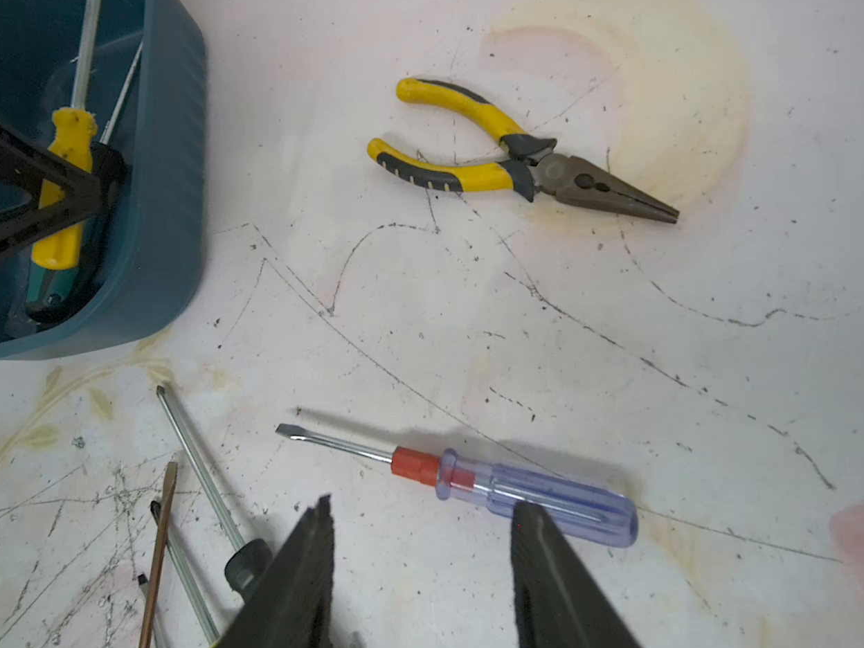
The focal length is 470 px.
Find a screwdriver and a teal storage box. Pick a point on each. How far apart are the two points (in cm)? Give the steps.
Screwdriver: pixel (592, 511), depth ≈ 18.6 cm
Teal storage box: pixel (10, 44), depth ≈ 32.9 cm
Gap across the image ≈ 43.0 cm
Depth gap = 32.9 - 18.6 = 14.3 cm
Distance = √(gap across the image² + depth gap²) = √(43.0² + 14.3²) = 45.3 cm
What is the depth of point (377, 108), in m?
0.286
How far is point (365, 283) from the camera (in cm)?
25.7
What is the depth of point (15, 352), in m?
0.220
